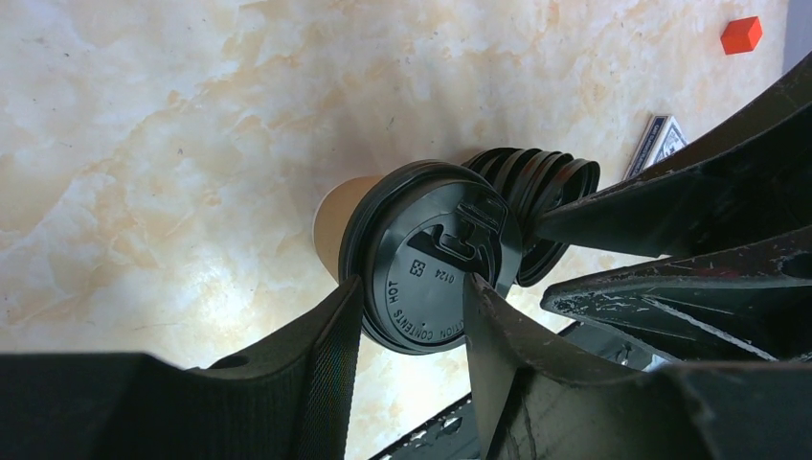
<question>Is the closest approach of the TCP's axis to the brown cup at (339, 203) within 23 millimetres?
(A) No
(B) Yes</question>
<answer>(A) No</answer>
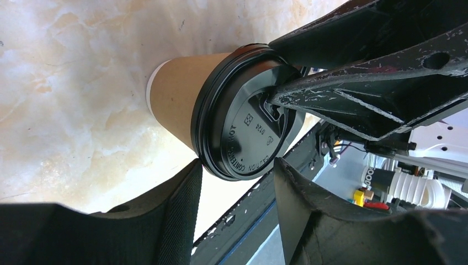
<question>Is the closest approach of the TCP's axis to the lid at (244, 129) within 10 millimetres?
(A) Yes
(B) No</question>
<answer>(B) No</answer>
